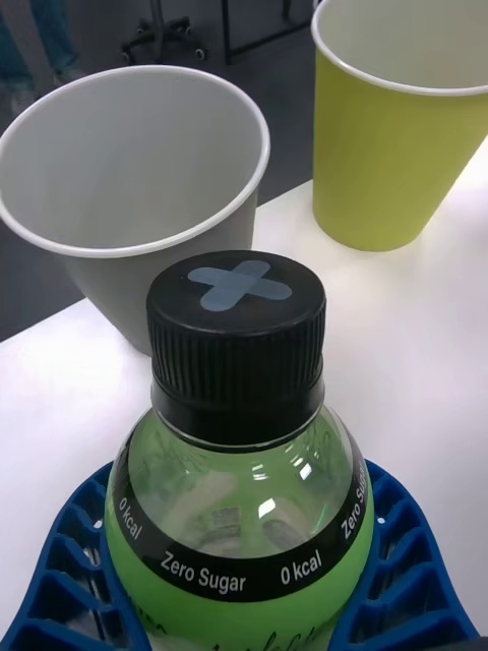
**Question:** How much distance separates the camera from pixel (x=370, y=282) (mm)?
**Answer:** About 501 millimetres.

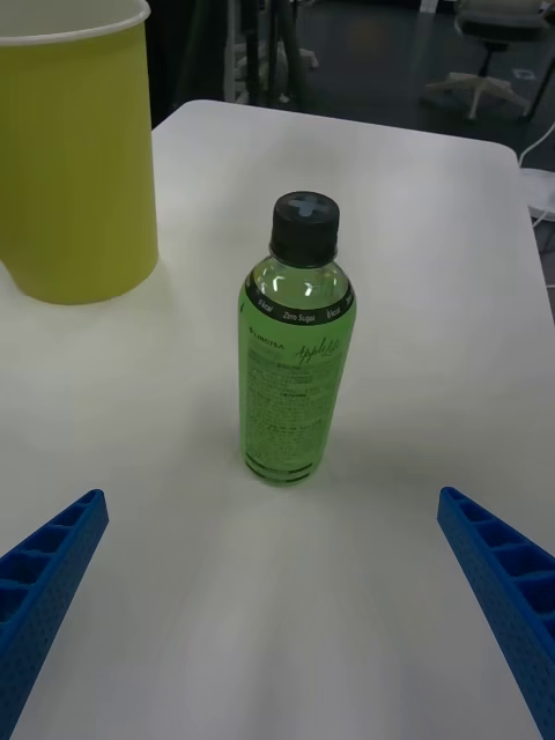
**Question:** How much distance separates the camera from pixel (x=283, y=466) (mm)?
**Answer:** About 312 millimetres.

